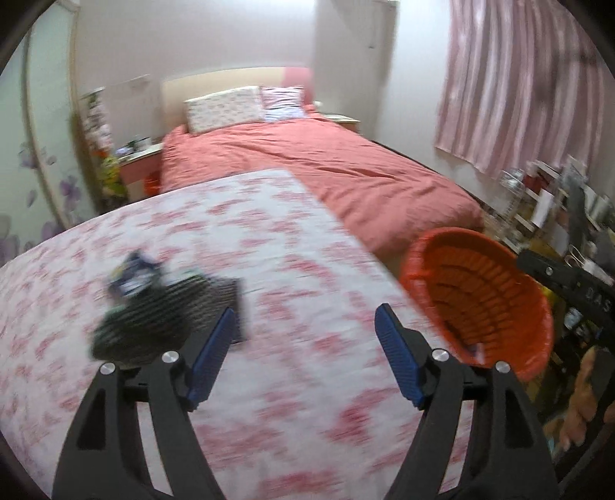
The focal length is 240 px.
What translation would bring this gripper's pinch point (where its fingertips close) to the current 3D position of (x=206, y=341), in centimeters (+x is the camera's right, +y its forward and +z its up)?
(-3.6, -5.3, 0.2)

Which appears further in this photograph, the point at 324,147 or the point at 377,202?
the point at 324,147

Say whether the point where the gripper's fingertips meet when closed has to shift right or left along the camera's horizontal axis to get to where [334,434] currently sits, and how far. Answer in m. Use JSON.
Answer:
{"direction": "right", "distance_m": 0.021}

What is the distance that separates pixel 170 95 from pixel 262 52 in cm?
97.6

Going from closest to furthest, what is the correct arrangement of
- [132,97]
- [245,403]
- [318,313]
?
[245,403], [318,313], [132,97]

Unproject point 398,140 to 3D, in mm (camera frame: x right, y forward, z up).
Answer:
(1206, 2687, 1452)

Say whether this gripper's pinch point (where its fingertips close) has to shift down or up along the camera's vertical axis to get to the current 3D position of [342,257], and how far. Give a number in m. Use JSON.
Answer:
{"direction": "up", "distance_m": 0.029}

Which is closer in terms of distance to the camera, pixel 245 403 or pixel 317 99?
pixel 245 403

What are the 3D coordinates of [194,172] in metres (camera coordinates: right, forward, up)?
(-0.564, 1.056, 0.398)

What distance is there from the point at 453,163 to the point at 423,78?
109.3 cm

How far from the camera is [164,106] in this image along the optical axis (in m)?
1.510

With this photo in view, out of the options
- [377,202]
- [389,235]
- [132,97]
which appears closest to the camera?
[389,235]

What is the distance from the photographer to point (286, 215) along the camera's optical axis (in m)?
0.339

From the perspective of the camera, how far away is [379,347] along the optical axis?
19.2 cm

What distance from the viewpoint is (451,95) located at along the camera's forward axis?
5.711ft

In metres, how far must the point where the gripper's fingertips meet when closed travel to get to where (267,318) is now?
0.092

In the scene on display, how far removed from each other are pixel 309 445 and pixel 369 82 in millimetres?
3336

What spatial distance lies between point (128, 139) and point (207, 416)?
240.4 centimetres

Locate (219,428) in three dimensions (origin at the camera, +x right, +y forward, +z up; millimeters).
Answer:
(-65, 132, -132)

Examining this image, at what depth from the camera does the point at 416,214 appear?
2.746ft

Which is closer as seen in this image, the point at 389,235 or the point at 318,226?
the point at 318,226

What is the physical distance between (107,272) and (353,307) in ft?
1.035

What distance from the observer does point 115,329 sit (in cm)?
14.5

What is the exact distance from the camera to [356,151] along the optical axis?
1.371 metres

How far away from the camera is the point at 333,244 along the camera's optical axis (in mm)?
295

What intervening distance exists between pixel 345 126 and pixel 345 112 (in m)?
0.456

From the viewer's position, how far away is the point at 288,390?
0.532 ft
